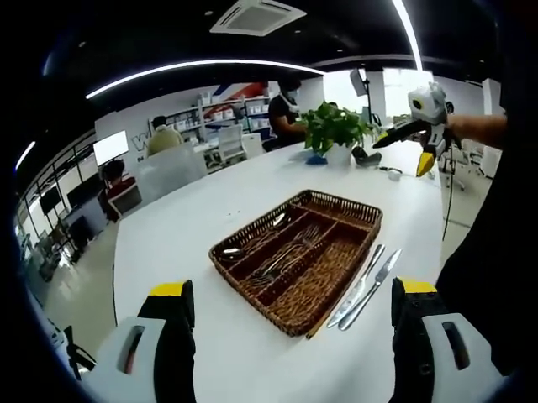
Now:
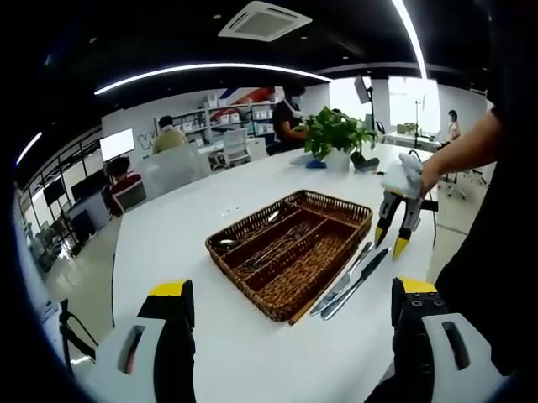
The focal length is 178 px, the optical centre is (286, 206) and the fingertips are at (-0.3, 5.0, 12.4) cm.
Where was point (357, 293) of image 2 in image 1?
[372, 300]
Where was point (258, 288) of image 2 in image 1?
[270, 301]
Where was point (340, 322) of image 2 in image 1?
[357, 331]
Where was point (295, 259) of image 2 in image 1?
[306, 267]
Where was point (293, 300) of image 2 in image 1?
[312, 316]
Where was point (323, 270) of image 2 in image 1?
[339, 280]
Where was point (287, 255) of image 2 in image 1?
[298, 264]
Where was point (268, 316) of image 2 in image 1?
[284, 331]
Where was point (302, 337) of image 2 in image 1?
[318, 349]
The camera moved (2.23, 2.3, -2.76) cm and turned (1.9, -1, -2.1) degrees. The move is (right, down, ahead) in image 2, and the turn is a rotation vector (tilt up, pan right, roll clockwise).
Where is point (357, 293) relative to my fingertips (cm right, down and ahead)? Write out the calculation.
Same point in image 1: (372, 300)
Lens distortion: too large to triangulate
Estimated depth ≈ 27.1 cm
Right of the camera ≈ 12.7 cm
Down from the camera ≈ 15.4 cm
From the fingertips = (right, down, depth) - fingertips = (12.7, 15.4, 27.1) - (-0.3, 5.0, 12.4) = (13.0, 10.4, 14.7) cm
Would closing now pinch that exact spot? no
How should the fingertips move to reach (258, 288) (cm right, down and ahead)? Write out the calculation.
Same point in image 1: (270, 301)
Lens distortion: too large to triangulate
Estimated depth ≈ 29.8 cm
Right of the camera ≈ -5.0 cm
Down from the camera ≈ 14.9 cm
From the fingertips = (right, down, depth) - fingertips = (-5.0, 14.9, 29.8) - (-0.3, 5.0, 12.4) = (-4.7, 9.9, 17.4) cm
Would closing now pinch that exact spot? no
